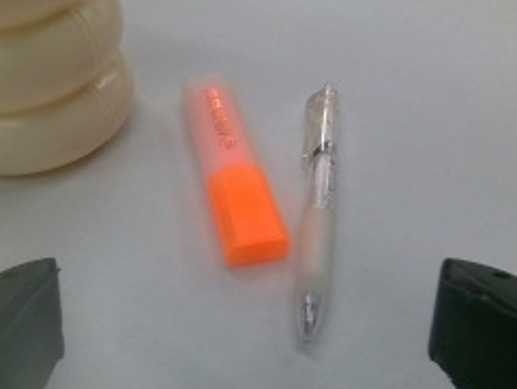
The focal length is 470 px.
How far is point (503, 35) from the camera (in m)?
0.27
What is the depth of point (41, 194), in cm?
20.5
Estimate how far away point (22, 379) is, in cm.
7.9
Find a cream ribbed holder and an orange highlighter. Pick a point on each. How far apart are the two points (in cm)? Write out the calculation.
Cream ribbed holder: at (5, 63), depth ≈ 16.9 cm
Orange highlighter: at (245, 213), depth ≈ 17.2 cm
Gap in the image plane ≈ 10.3 cm
Depth gap = 17.2 - 16.9 = 0.3 cm
Distance = √(gap in the image plane² + depth gap²) = √(10.3² + 0.3²) = 10.3 cm
